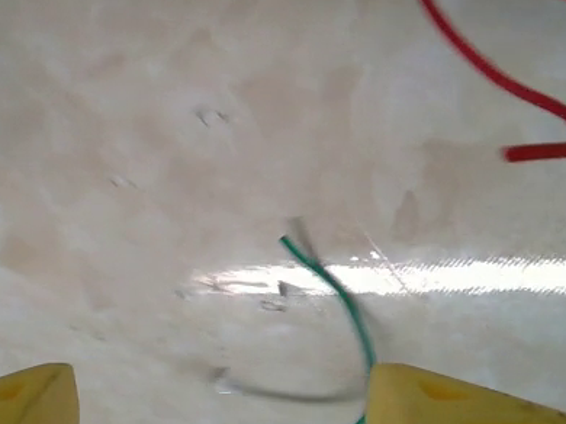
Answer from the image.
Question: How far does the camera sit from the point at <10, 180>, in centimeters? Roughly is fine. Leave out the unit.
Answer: 25

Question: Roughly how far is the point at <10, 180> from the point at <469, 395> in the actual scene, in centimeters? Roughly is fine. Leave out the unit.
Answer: 23

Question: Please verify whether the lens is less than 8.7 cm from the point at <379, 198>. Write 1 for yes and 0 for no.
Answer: 0

